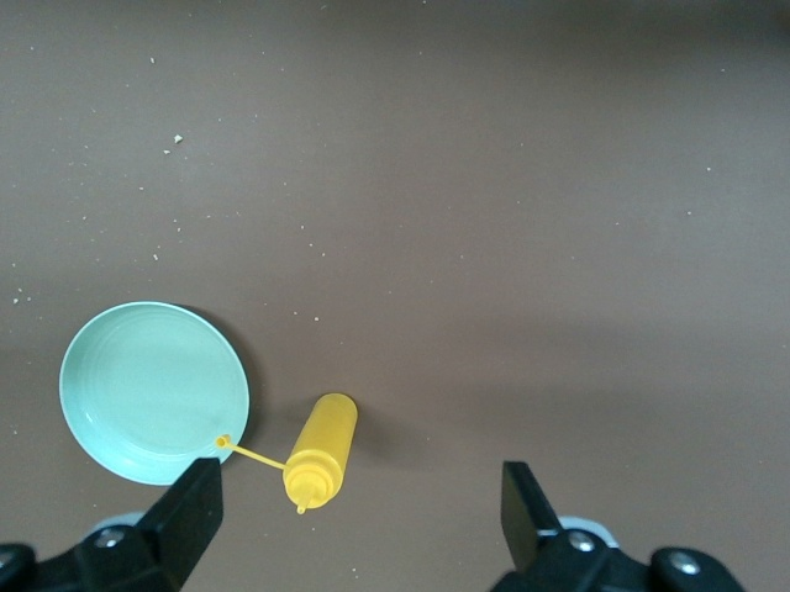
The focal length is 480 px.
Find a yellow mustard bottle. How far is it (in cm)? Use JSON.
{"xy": [314, 471], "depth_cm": 36.9}
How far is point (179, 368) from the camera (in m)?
0.508
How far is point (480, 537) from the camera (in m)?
0.533
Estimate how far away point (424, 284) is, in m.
0.493
